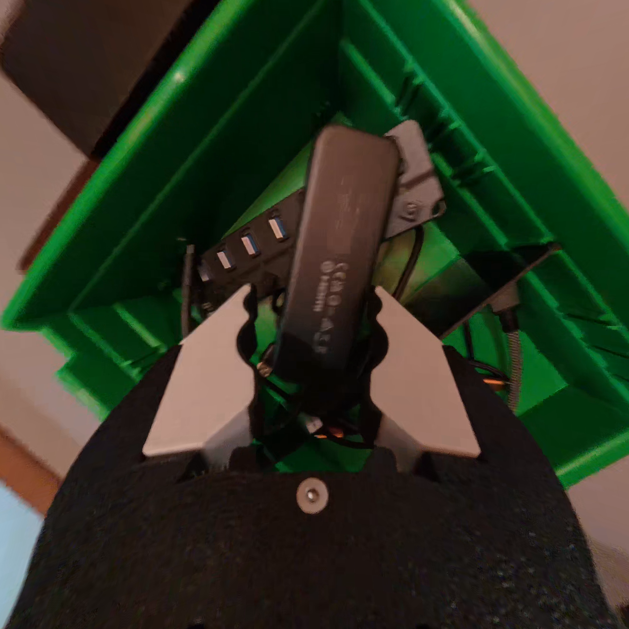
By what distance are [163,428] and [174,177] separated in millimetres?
115

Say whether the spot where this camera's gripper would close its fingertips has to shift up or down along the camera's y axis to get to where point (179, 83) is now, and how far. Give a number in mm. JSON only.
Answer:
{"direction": "up", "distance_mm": 68}

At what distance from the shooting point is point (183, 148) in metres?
0.116

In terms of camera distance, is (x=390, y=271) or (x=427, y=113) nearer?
(x=427, y=113)

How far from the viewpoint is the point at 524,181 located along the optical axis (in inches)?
4.14

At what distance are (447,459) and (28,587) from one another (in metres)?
0.079

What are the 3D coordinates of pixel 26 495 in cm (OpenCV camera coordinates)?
(-28.1, 17.6, 25.7)

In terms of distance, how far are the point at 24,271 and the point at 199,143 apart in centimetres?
23.1

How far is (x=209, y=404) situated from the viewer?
0.072 meters

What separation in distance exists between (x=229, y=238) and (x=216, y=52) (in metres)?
0.088

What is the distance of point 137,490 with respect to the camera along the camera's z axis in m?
0.054

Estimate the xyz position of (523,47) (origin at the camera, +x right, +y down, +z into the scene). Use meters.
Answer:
(0.128, -0.164, 0.162)

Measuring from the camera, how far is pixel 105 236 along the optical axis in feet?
0.407

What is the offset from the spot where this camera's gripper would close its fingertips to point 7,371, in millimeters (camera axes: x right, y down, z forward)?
(-294, 69, 100)

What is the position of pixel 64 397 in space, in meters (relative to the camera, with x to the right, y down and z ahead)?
(-0.240, 0.080, 0.253)

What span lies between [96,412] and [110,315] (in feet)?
0.203

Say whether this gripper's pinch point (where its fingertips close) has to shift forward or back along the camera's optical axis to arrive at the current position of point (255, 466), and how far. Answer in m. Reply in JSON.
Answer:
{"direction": "back", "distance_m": 0.094}

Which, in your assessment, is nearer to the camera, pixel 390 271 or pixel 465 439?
pixel 465 439

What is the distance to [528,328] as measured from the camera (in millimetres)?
187

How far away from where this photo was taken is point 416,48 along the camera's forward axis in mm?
101

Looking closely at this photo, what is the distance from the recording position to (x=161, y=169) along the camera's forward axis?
0.117 meters

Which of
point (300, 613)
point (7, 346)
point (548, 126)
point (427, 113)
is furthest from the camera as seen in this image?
point (7, 346)

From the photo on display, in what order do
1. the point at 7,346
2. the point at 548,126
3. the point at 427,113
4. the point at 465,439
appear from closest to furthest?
the point at 465,439
the point at 548,126
the point at 427,113
the point at 7,346

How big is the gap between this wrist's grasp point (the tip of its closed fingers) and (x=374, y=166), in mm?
68

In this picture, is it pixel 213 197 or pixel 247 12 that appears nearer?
pixel 247 12

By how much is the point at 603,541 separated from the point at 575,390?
0.159 metres

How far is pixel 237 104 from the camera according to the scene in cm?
11.7
